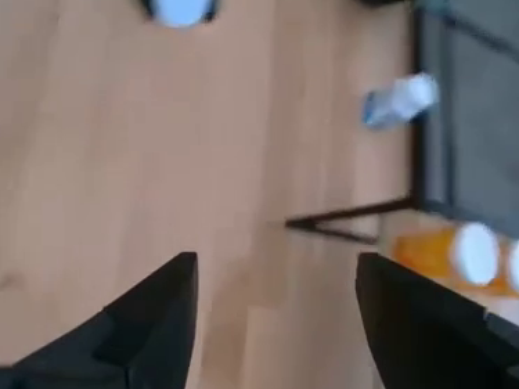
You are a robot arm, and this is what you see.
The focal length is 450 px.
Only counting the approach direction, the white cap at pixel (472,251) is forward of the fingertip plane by 197mm.
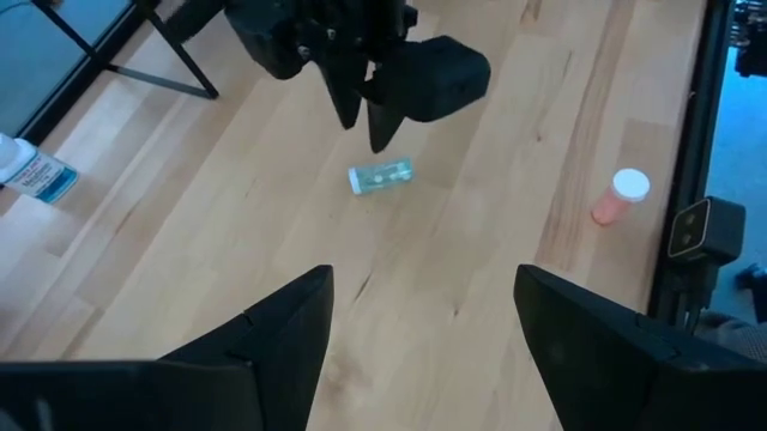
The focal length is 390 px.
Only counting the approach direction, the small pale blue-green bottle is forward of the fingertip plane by 300mm.
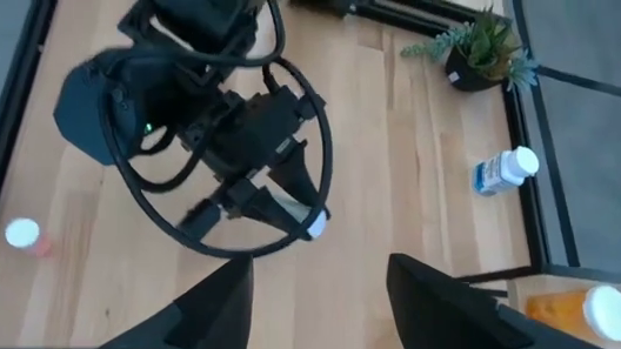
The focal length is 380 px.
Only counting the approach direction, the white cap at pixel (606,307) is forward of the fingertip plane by 173mm.
